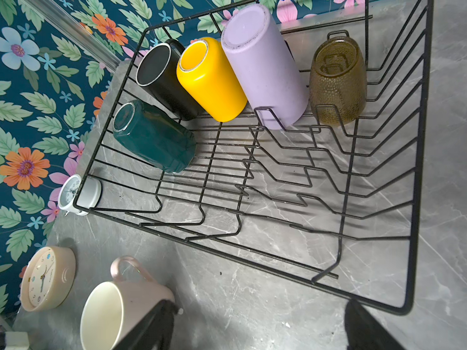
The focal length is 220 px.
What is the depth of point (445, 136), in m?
0.265
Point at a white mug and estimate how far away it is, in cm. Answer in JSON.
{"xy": [107, 314], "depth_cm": 30.5}
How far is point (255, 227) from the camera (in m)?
0.334
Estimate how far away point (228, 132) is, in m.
0.399
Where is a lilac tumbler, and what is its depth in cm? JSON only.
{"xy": [255, 47], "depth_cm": 22.3}
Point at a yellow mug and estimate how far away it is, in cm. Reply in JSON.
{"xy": [206, 75], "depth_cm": 30.1}
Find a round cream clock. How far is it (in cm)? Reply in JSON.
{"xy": [51, 268], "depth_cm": 47.2}
